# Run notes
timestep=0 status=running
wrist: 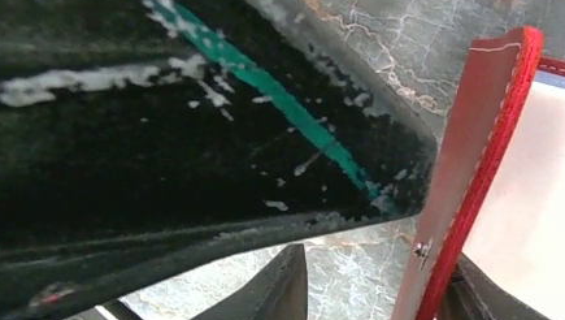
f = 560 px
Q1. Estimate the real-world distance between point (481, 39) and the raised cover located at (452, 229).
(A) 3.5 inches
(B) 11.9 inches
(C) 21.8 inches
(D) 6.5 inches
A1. (A)

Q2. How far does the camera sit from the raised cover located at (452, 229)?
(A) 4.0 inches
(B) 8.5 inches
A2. (A)

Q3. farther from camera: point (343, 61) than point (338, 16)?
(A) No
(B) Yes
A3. (A)

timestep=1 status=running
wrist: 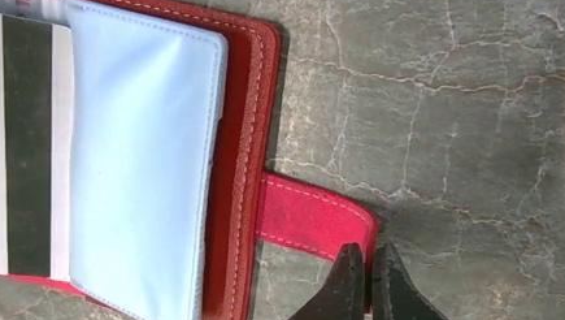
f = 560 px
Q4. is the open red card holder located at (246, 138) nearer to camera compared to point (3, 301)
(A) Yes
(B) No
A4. (A)

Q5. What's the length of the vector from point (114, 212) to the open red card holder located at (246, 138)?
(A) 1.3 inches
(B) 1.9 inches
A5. (B)

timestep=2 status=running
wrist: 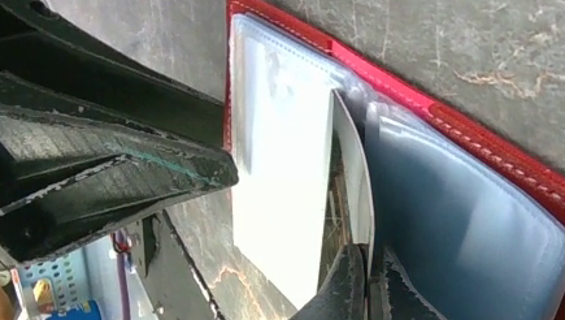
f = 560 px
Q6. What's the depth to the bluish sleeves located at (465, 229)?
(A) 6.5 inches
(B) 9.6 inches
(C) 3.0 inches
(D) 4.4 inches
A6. (D)

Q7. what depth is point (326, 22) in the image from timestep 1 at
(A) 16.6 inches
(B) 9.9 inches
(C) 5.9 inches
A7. (C)

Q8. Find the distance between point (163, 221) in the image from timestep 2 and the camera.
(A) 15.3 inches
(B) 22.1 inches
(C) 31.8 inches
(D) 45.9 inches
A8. (A)

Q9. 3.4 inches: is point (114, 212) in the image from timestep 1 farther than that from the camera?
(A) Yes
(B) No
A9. (A)

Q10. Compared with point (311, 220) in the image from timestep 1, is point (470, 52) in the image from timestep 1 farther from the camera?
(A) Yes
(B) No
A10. (B)

